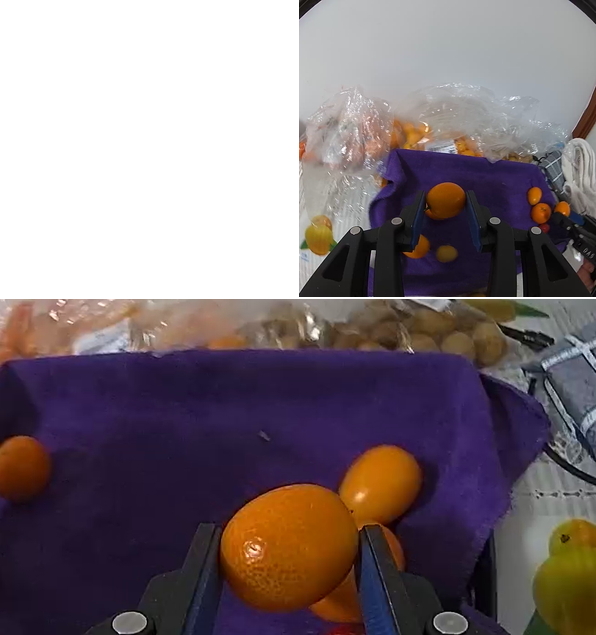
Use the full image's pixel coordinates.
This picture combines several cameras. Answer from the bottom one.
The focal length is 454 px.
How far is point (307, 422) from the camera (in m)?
0.253
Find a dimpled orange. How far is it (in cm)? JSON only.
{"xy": [288, 547], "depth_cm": 10.4}
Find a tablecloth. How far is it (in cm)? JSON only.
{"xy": [575, 584], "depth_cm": 16.3}
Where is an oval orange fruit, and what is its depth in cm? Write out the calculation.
Pixel: (380, 484)
Opposite edges: (355, 460), (407, 512)
Apparent size = sqrt((407 - 355)^2 + (512 - 460)^2) = 74 px
True size: about 3.2 cm
Depth = focal length * true size / apparent size = 454 * 3.2 / 74 = 19.6 cm
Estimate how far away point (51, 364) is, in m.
0.291
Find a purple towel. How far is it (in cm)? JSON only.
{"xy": [171, 422], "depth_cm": 27.2}
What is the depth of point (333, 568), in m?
0.107
